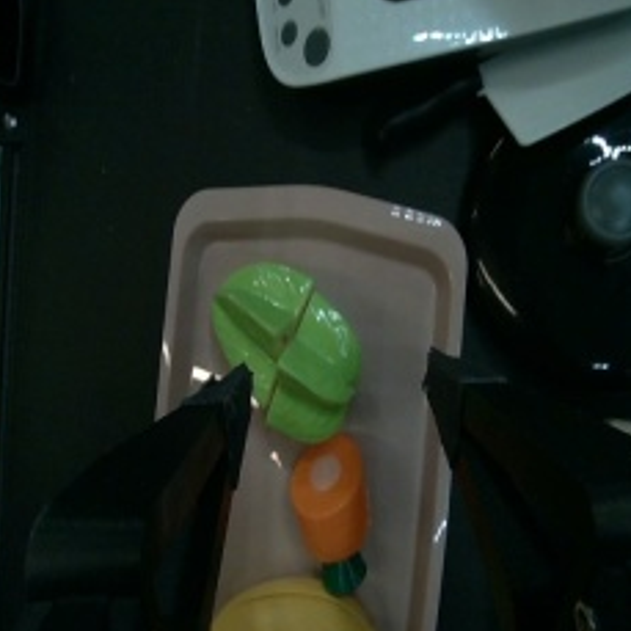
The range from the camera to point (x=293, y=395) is 19 cm.
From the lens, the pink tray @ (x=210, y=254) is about 24 cm away.
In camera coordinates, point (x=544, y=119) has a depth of 18 cm.
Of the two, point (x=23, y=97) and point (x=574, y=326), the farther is point (x=23, y=97).
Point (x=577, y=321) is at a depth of 19 cm.
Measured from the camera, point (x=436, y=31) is 19 cm away.
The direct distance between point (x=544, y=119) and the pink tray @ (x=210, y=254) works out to 17 cm.
